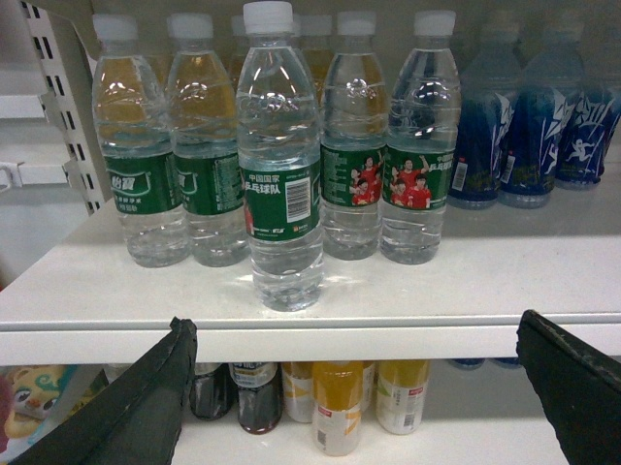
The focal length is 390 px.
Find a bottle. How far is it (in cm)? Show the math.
Pixel: (128, 96)
Opposite edges: (100, 145), (168, 134)
Apparent span = sqrt((168 - 100)^2 + (145 - 134)^2) = 69 px
Physical span: about 5.8 cm
Depth = focal length * physical span / apparent span = 390 * 5.8 / 69 = 32.8 cm
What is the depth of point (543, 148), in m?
0.47
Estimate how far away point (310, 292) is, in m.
0.33
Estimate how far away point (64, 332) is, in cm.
31.8
